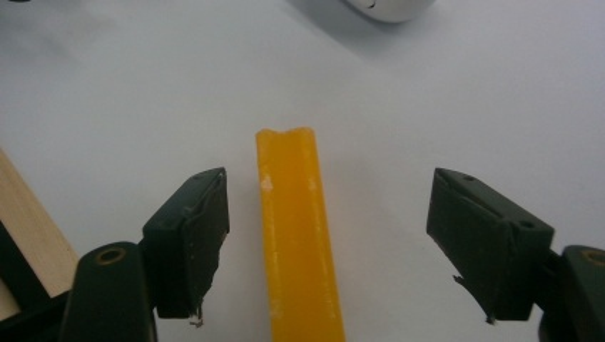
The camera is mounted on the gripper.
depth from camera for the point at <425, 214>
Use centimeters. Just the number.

19.9

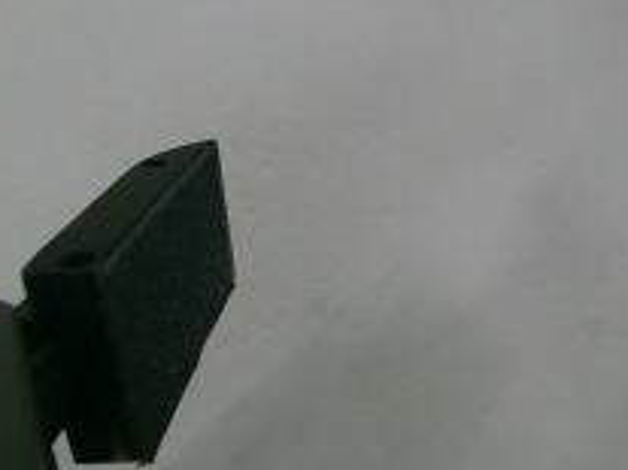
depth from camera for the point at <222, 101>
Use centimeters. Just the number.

16.6

